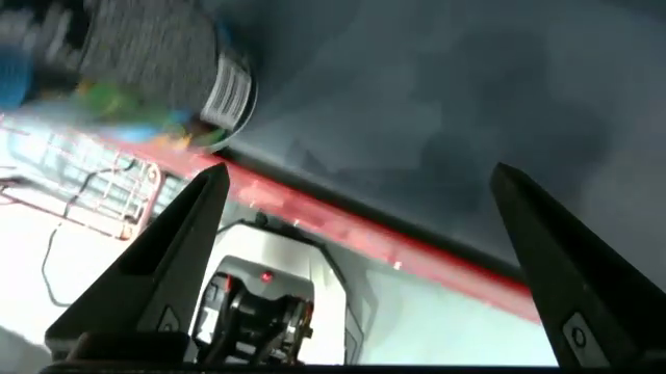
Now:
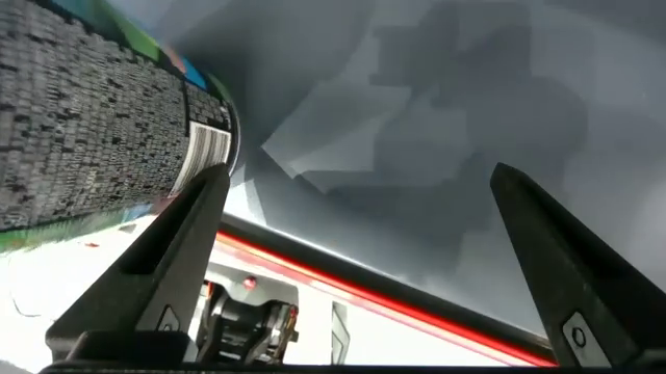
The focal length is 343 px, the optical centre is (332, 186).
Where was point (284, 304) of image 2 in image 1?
[300, 301]
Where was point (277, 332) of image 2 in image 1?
[292, 329]
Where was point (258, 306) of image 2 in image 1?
[274, 301]
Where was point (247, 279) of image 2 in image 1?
[264, 274]
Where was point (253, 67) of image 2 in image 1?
[269, 35]
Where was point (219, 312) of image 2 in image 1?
[236, 305]
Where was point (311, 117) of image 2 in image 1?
[315, 76]
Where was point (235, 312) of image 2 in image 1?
[252, 306]
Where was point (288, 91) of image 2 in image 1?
[297, 55]
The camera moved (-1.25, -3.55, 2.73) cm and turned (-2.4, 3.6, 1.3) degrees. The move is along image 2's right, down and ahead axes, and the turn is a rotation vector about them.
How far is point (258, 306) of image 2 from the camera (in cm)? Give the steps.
In image 1: (274, 301)
Lens distortion: small
Corrected for the turn = (274, 301) rotated by (2.4, -3.6, -1.3) degrees = (255, 288)
Parallax in y = 288 − 306 = -18 px
Pixels from centre = 288 − 186 = 102 px
Depth = (focal length × move down − pixels from centre × move ahead) / parallax = (343 × (-3.55) − 102 × 2.73) / (-18) = (-1217.65 − 278.46) / (-18) = -1496.11 / (-18) = 83.1 cm
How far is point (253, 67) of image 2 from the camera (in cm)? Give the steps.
In image 1: (269, 35)
Lens distortion: small
Corrected for the turn = (269, 35) rotated by (2.4, -3.6, -1.3) degrees = (241, 17)
Parallax in y = 17 − 67 = -50 px
Pixels from centre = 17 − 186 = -169 px
Depth = (focal length × move down − pixels from centre × move ahead) / parallax = (343 × (-3.55) − (-169) × 2.73) / (-50) = (-1217.65 − (-461.37)) / (-50) = -756.28 / (-50) = 15.1 cm
